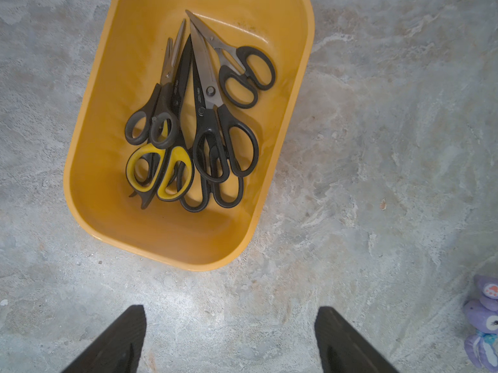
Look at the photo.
how much further does the gripper need to advance to be level with the yellow box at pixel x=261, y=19
Roughly is fine.
22 cm.
how much do we translate the arm in the plane at right angles to the fingers to target the yellow box
Roughly is fine.
Right: 3 cm / up: 14 cm.
Distance between end-effector fingertips and the large scissors at pixel x=240, y=53? Roughly is fine.
24 cm.
